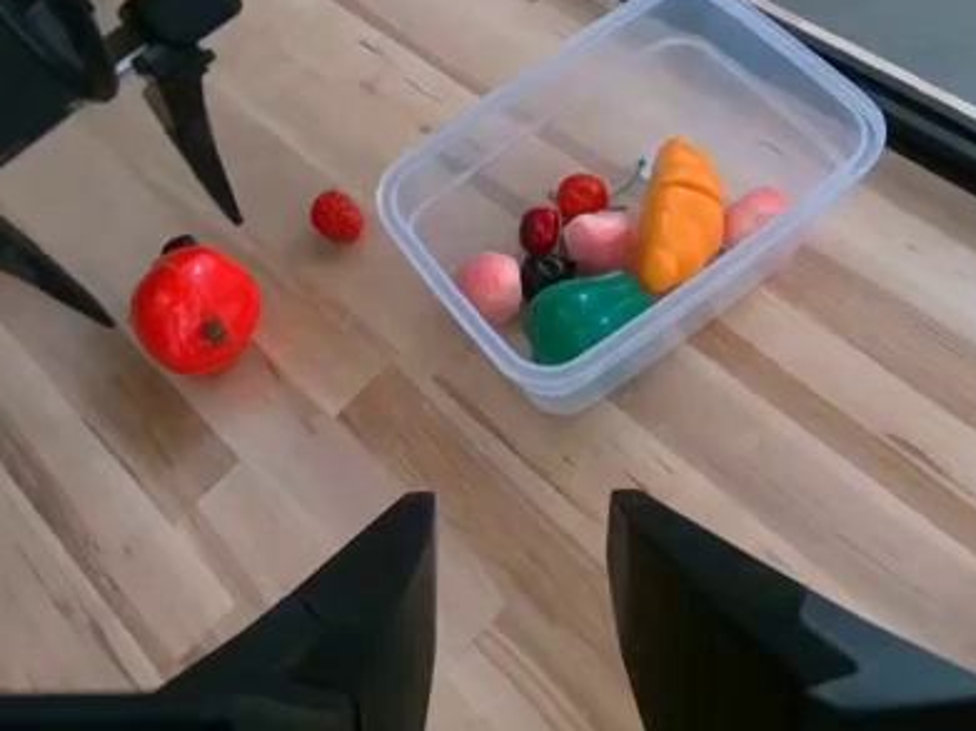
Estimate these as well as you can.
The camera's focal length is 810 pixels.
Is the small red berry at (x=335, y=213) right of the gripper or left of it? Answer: left
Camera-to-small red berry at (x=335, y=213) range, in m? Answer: approx. 0.408 metres
